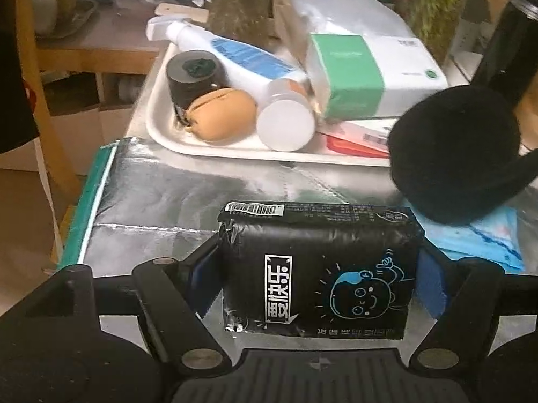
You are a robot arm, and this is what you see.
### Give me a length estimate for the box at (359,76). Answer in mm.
about 144 mm

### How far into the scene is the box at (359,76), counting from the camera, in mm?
about 378 mm

